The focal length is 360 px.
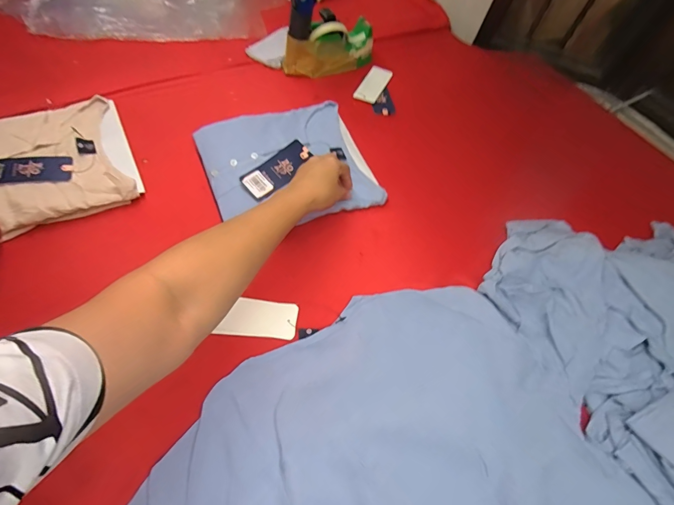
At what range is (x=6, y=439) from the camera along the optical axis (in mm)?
162

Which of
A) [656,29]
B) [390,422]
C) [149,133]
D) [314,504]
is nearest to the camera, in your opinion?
[314,504]

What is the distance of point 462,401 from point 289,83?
0.657 meters

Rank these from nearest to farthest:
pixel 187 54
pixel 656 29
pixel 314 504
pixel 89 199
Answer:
1. pixel 314 504
2. pixel 89 199
3. pixel 187 54
4. pixel 656 29

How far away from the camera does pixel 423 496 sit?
1.232 feet

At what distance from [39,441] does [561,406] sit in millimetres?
483

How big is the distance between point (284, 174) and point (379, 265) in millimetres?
199

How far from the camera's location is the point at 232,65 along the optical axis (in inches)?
29.11

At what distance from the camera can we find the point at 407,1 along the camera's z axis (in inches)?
37.16

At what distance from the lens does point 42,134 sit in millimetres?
541

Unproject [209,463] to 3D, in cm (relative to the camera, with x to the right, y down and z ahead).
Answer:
(-13.2, 21.8, 37.3)

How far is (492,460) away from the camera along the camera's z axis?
0.394 m

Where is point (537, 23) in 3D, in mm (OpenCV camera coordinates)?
(631, -722, 1134)

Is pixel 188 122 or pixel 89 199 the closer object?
pixel 89 199

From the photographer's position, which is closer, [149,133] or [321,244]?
[321,244]

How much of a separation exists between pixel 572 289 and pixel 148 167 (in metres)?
0.658

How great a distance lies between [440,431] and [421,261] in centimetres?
23.8

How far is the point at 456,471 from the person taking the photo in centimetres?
38.7

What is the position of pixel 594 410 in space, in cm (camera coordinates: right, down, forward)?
(30.9, 18.9, 43.1)

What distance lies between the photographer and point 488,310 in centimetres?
47.8

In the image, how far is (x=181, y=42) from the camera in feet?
2.514

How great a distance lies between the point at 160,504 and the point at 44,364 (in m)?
0.248

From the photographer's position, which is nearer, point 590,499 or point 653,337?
point 590,499
